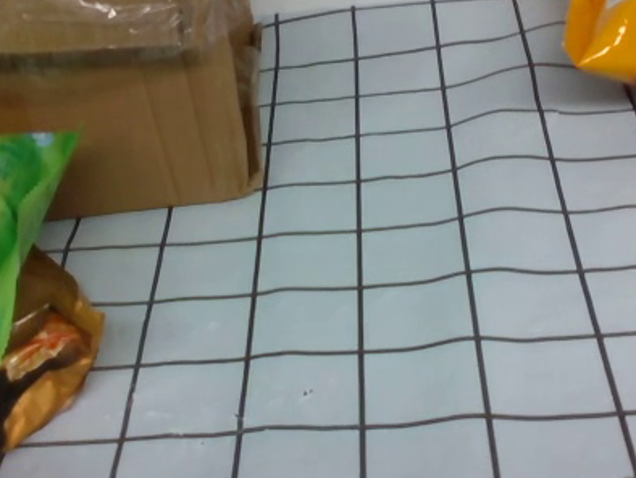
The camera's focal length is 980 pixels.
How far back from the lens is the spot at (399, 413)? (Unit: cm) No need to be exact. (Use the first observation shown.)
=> 38
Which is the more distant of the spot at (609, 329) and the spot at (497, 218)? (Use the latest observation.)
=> spot at (497, 218)
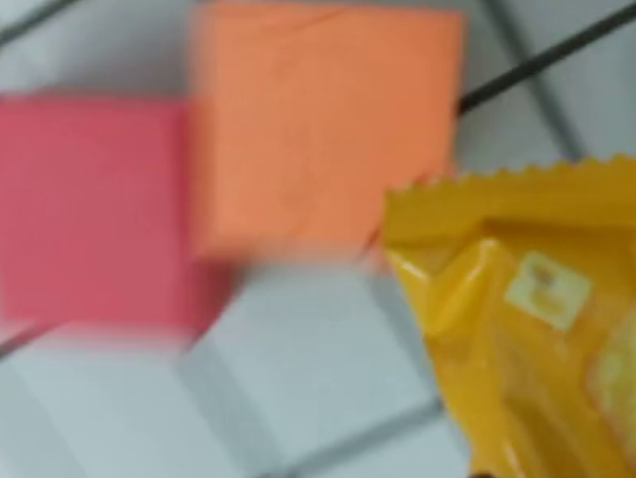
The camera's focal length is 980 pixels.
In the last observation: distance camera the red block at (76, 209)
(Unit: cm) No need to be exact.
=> 15
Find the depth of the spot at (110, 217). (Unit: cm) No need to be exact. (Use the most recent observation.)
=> 15
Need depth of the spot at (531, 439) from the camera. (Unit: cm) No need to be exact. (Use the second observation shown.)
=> 9
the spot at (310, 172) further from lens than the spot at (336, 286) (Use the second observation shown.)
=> No.
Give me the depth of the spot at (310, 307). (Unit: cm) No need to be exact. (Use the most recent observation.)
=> 18
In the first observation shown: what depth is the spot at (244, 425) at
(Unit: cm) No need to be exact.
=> 38
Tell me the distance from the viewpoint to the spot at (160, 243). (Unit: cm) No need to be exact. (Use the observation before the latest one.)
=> 48
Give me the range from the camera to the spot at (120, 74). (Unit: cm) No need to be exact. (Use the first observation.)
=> 44
